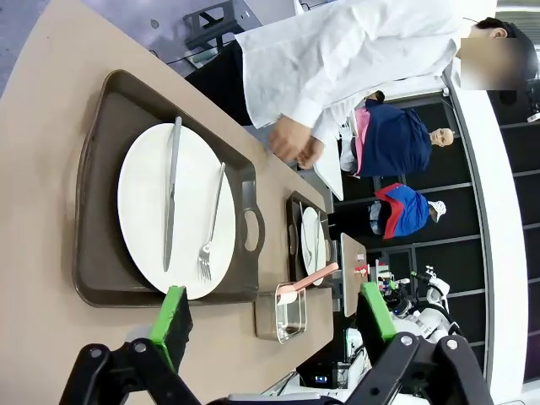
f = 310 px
Pick the nearer of the surface at column 244, row 12 and the surface at column 89, row 371. Reply in plain English.
Measured from the camera, the closer of the surface at column 244, row 12 and the surface at column 89, row 371 is the surface at column 89, row 371.
How far back from the lens is the surface at column 125, row 162 (m)? Reply in plain English.
Relative to the camera, the surface at column 125, row 162 sits at a depth of 0.34 meters.
0.8 meters — is the surface at column 233, row 190 closer than that to the camera?
Yes.
Find the distance between the surface at column 491, row 96 and the camera. Give it in m. Reply in plain English.
From the viewpoint of this photo, the surface at column 491, row 96 is 4.13 meters away.
